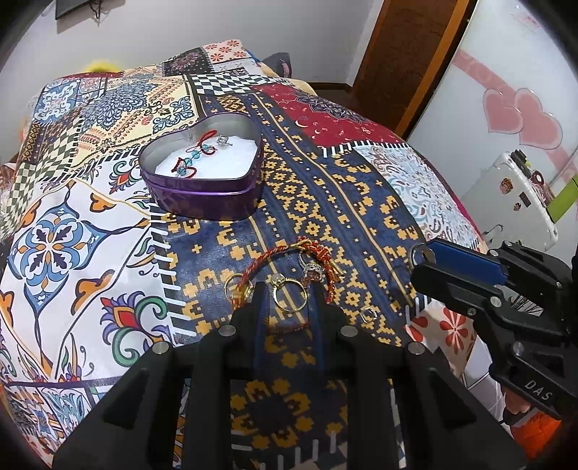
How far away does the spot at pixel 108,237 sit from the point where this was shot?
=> approx. 121 mm
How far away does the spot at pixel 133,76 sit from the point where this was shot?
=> approx. 406 mm
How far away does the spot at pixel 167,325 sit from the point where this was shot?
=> approx. 104 mm
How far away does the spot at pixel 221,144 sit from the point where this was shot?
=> approx. 166 mm
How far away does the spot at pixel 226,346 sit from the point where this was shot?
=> approx. 70 mm
